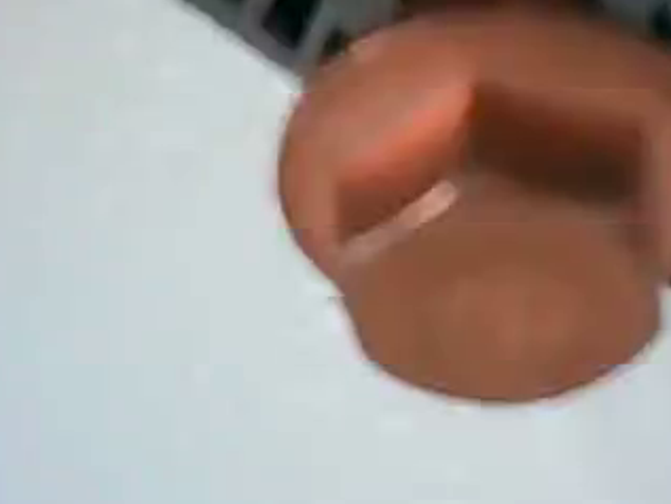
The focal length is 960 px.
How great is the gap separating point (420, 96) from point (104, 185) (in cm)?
20.2

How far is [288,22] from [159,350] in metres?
0.184

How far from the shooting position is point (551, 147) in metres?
0.067

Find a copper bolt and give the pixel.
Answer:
(498, 202)

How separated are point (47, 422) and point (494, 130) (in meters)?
0.190

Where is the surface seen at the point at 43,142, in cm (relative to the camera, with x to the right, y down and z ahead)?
(-7.8, -2.9, 25.3)

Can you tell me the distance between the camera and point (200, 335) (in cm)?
25.3

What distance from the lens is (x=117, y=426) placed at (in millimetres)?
237

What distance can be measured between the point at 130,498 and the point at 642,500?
147 mm

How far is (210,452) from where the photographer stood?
0.244 meters

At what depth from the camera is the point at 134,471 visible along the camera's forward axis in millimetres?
235

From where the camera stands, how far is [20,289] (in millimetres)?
238

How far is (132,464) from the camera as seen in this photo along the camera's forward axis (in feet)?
0.771

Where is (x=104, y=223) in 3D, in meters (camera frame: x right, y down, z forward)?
(-0.061, -0.008, 0.252)

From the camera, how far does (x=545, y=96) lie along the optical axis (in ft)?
0.220
